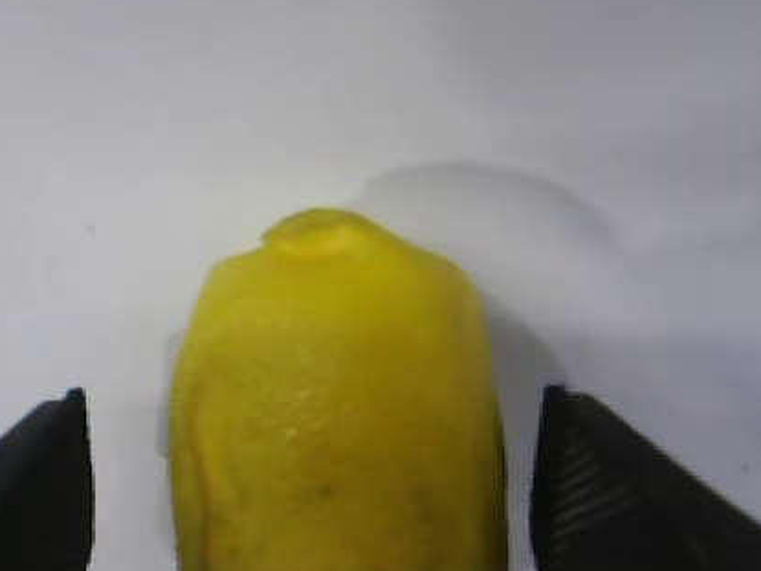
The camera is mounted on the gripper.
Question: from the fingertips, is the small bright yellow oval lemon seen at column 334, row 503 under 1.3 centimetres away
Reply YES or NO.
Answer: NO

